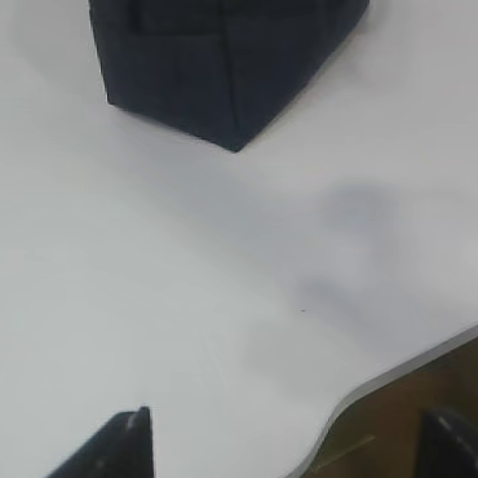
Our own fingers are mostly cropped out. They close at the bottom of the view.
Query: Depth of the lunch bag at 221,65 from the viewer? In inches, please. Round it.
Result: 16in
Query: What direction, left or right, puts the gripper in line with the lunch bag at 221,65?
Result: left
Query: gripper cam: up or down to line up with the lunch bag at 221,65?
Result: up
